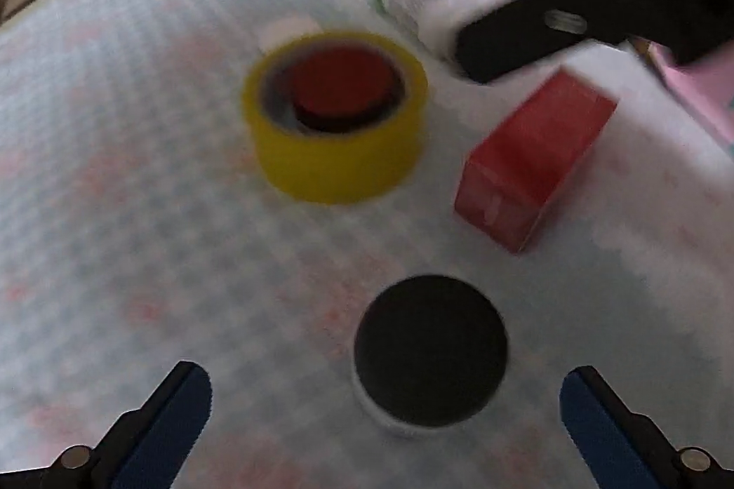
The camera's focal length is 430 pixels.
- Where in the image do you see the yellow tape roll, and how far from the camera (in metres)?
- (x=336, y=115), 0.198 m
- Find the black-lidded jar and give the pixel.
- (x=429, y=360)
